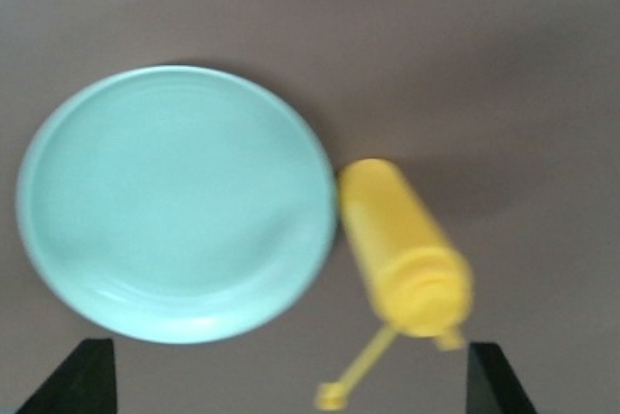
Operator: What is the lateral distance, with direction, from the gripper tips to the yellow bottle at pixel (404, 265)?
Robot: For the yellow bottle at pixel (404, 265): 0.045 meters right.
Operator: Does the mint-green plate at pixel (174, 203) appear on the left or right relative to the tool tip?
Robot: Left, that's it.
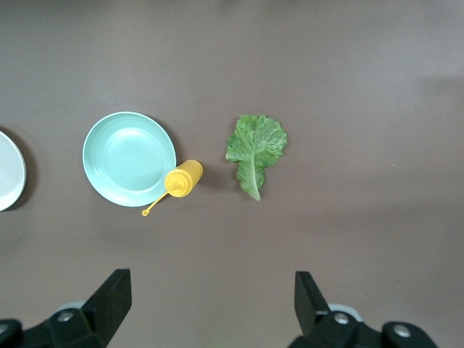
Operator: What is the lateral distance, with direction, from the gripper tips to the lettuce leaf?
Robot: For the lettuce leaf: 0.060 meters right.
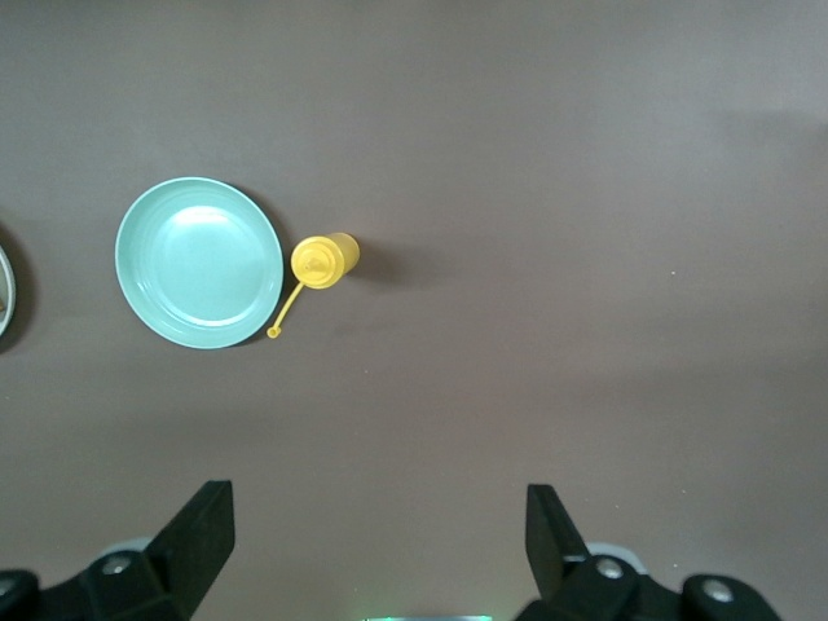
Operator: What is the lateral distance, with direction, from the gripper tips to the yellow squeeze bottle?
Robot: For the yellow squeeze bottle: 0.069 meters left.
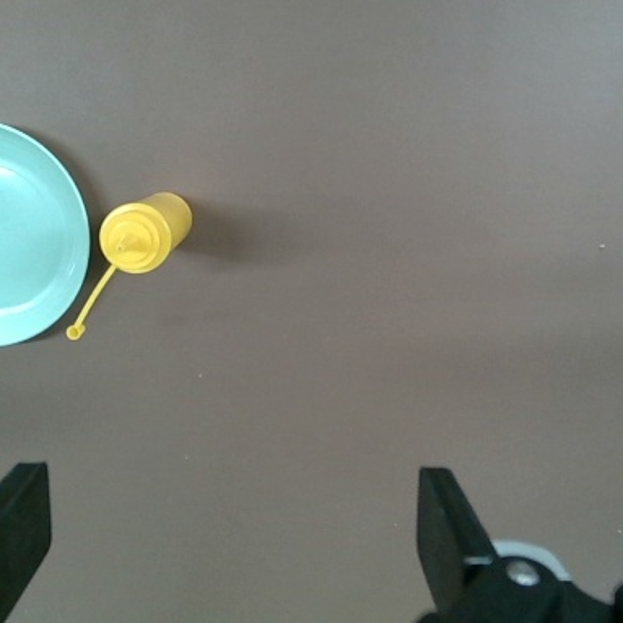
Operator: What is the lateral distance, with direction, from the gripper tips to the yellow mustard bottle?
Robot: For the yellow mustard bottle: 0.076 meters left.
